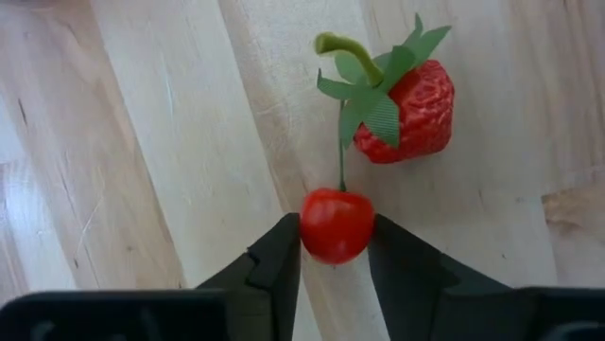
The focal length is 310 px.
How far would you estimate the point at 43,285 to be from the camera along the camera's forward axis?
0.394 feet

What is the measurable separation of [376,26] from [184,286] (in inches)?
4.64

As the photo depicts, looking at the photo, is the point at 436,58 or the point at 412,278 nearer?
the point at 412,278

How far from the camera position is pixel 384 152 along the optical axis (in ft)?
0.277

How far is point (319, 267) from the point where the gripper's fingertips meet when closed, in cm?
1.7

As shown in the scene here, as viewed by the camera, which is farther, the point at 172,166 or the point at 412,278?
the point at 172,166

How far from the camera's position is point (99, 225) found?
11.6cm

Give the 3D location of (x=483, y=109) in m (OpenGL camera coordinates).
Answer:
(0.062, 0.022, -0.105)

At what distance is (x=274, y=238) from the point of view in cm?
8.3

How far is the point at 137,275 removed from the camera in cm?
11.8

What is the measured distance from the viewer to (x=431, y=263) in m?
0.069

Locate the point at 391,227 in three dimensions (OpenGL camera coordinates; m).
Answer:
(0.026, -0.016, -0.091)

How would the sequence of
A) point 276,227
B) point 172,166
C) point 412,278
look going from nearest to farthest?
point 412,278 < point 276,227 < point 172,166

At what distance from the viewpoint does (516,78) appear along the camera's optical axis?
0.104m

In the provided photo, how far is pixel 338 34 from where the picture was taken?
104 millimetres

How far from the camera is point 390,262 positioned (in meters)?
0.080

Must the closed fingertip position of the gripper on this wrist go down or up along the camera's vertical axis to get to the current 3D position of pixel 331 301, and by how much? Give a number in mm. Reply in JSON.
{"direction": "down", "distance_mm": 29}

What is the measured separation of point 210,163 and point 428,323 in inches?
3.33

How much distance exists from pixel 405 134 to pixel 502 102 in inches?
2.01

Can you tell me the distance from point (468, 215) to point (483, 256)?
17 millimetres

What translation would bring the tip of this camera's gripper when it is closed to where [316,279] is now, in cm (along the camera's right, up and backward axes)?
(-0.6, -2.1, -0.5)

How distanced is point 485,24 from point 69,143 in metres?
0.154

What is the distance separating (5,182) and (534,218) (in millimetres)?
198

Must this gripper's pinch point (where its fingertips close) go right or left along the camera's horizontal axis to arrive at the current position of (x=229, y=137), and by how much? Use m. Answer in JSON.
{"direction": "left", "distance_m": 0.037}

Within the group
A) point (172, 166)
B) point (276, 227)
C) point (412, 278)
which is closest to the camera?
point (412, 278)

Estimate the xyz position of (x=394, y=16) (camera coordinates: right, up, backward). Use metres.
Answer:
(0.030, 0.053, -0.103)
